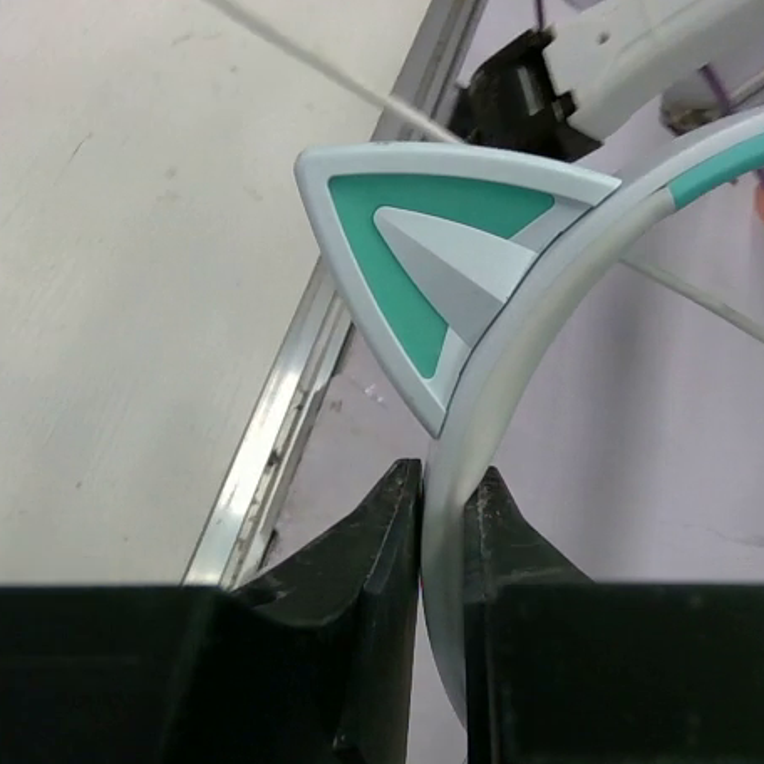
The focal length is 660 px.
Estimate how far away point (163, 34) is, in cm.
43.6
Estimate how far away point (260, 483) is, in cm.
40.4
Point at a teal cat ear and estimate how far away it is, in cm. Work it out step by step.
Position in the image: (429, 230)
Opposite edges: (310, 151), (509, 296)
Span in the image = sqrt((509 - 310)^2 + (296 - 151)^2) = 246 px
Physical span: about 4.0 cm
Distance from the camera = focal length * physical span / span in the image = 660 * 4.0 / 246 = 10.7 cm
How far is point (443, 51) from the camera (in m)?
0.57
